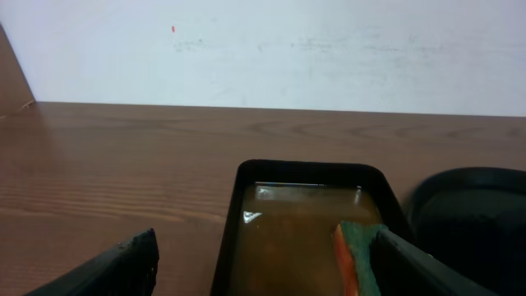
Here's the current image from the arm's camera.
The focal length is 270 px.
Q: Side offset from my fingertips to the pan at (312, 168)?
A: right by 6.5 centimetres
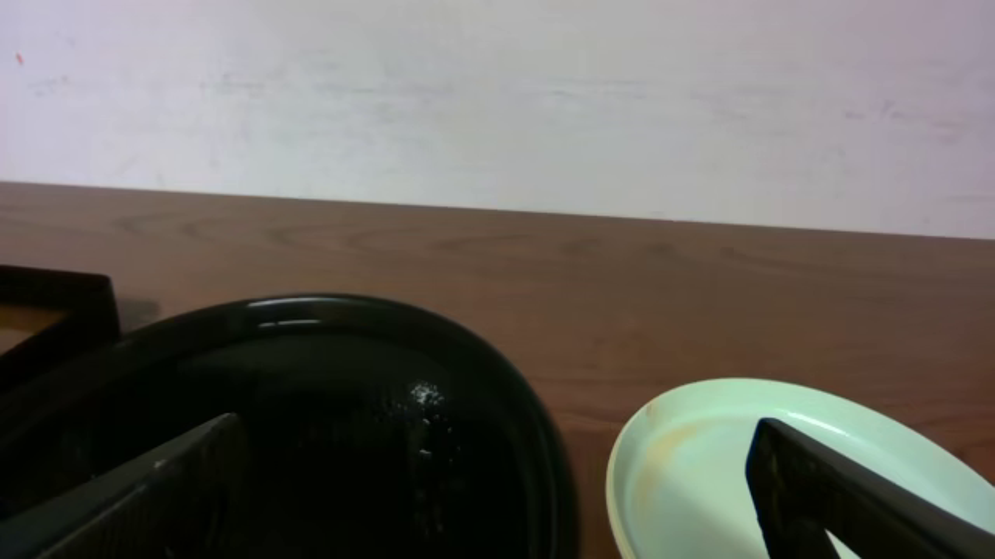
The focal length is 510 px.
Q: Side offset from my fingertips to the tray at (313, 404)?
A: left by 11.6 centimetres
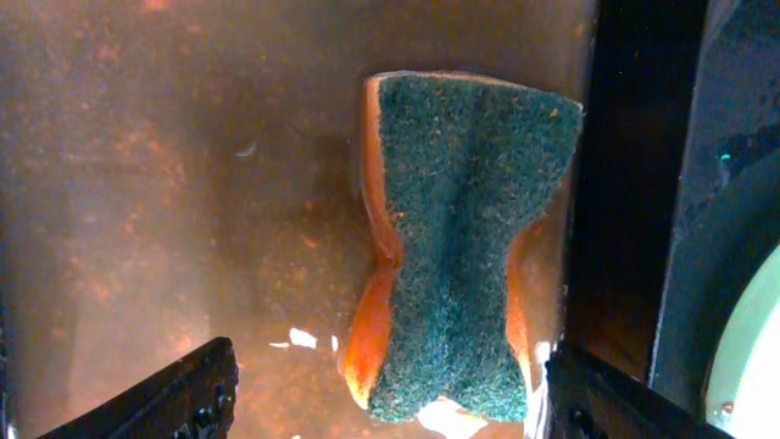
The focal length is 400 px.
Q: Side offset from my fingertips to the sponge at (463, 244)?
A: right by 1.8 centimetres
